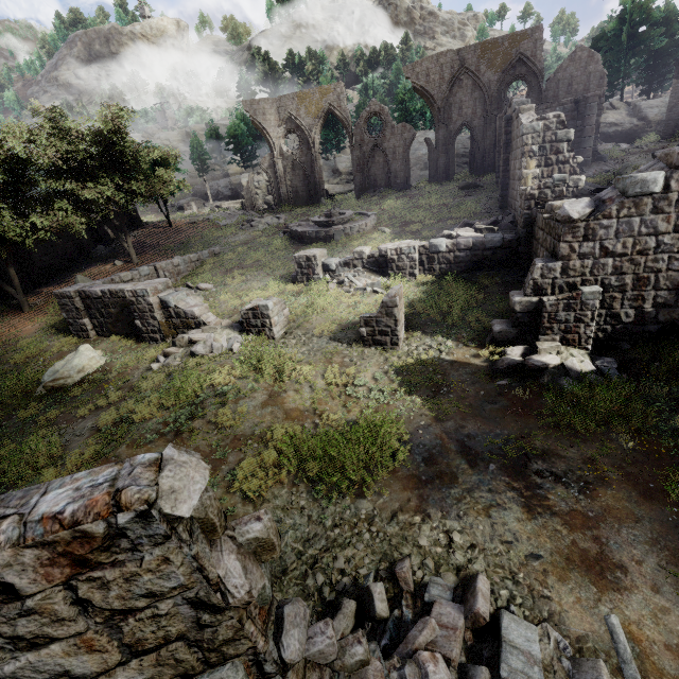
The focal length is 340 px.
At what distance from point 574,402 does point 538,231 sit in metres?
6.65

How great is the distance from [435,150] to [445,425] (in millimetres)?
30565

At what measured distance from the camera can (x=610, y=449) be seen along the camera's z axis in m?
7.09

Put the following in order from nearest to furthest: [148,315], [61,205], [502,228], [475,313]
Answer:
1. [475,313]
2. [148,315]
3. [502,228]
4. [61,205]

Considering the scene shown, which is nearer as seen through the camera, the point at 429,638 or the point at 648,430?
the point at 429,638

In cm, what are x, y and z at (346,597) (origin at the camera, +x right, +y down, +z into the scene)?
(11, 410, 538)

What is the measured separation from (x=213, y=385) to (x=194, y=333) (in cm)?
403

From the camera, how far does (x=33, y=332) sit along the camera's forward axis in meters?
18.0

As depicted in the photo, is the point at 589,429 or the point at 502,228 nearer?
the point at 589,429

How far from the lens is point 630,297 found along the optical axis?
353 inches

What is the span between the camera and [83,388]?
12734mm

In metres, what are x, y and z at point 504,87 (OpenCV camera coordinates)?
(13.48, -20.58, 27.73)

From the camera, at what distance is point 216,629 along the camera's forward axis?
228 cm

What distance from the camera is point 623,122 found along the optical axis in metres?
35.2

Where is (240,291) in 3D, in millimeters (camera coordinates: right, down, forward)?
(-5150, -2506, 17625)

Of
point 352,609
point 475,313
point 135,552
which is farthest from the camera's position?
point 475,313

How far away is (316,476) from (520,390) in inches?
222

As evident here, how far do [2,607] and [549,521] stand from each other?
724 cm

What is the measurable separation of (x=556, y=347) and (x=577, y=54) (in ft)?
95.8

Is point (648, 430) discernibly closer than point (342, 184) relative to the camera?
Yes

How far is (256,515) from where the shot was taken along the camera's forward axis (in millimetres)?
2586

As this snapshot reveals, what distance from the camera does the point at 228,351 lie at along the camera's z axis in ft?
40.3

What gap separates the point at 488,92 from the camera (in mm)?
28078
